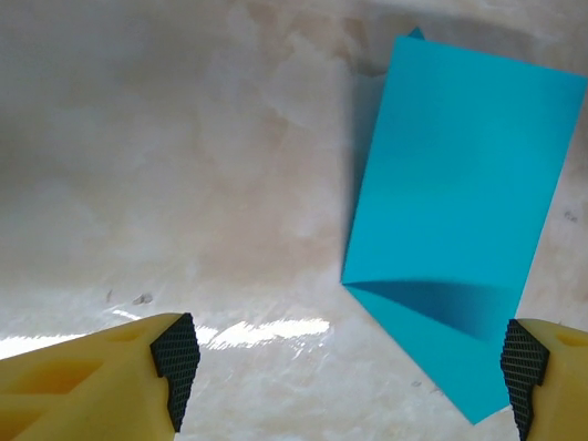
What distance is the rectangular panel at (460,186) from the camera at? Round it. 18 cm.
